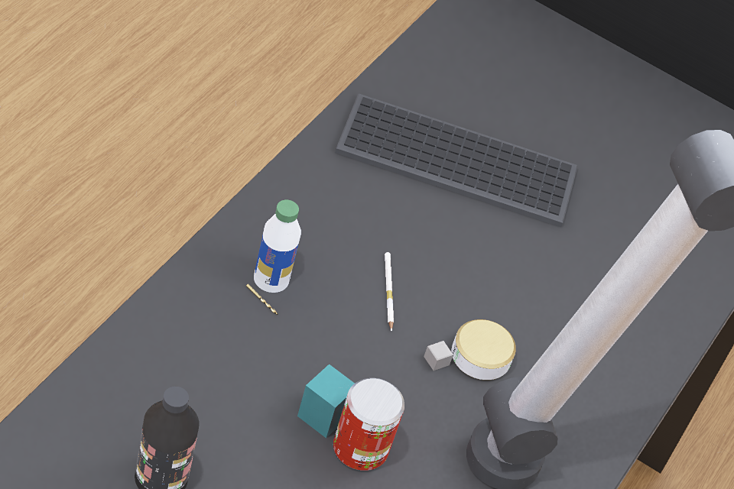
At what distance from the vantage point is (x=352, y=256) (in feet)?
8.189

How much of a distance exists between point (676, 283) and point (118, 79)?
5.720ft

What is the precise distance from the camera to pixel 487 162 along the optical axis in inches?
104.34

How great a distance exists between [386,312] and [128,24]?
1.819 m

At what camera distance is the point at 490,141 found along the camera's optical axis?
8.811 ft

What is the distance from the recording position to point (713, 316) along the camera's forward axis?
2553 millimetres

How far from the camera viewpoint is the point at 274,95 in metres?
3.991

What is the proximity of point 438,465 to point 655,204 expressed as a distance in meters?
0.638

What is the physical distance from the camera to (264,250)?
237.3 cm

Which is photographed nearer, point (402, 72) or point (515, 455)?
point (515, 455)

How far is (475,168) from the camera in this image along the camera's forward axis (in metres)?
2.637

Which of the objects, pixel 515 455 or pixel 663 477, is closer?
pixel 515 455

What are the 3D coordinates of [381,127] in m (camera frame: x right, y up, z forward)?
(0.023, 0.178, 2.655)

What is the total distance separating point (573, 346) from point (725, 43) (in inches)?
34.74

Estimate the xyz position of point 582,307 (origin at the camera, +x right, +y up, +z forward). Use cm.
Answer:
(26.0, -7.6, 210.0)

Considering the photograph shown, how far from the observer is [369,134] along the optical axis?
264.3 centimetres
